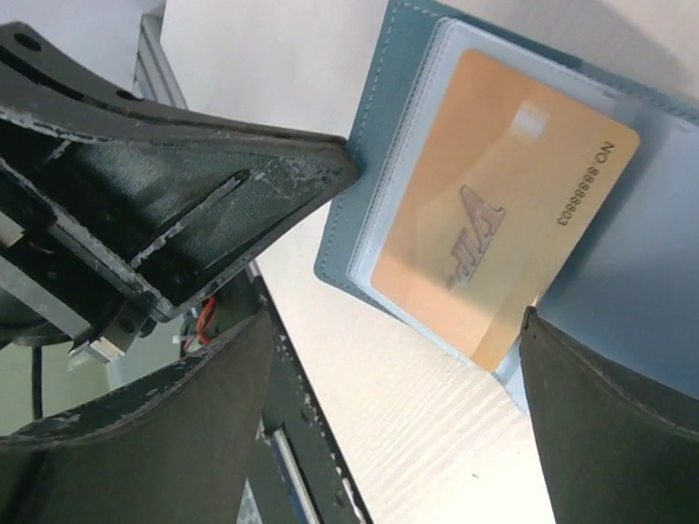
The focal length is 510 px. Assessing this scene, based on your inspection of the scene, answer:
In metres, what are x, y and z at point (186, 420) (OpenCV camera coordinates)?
(-0.028, 0.027, 0.090)

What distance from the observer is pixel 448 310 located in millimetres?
160

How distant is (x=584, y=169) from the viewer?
0.397 feet

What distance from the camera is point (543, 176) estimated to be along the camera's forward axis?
0.128m

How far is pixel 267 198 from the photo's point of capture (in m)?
0.172

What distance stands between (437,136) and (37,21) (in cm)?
53.8

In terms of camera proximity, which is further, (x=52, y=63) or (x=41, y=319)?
(x=41, y=319)

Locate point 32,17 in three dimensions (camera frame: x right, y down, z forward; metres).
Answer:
(-0.303, -0.235, 0.522)

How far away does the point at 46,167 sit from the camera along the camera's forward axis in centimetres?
16.2

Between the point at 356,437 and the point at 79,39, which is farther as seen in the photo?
the point at 79,39

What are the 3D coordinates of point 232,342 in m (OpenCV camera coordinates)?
(-0.026, 0.018, 0.118)

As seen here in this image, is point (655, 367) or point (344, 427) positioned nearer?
point (655, 367)

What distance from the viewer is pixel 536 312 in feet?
0.446

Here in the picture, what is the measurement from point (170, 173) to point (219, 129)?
21 millimetres

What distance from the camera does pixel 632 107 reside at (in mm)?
114

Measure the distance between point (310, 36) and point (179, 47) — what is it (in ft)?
0.781

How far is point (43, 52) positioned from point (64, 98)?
0.090ft

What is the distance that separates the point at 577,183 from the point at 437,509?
15.1 cm

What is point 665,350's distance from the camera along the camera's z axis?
0.117 metres

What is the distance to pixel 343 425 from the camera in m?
0.268

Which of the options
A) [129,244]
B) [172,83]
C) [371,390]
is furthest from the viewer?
[172,83]

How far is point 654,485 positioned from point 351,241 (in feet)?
0.417

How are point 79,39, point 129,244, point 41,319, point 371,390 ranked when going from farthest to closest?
point 79,39
point 371,390
point 41,319
point 129,244
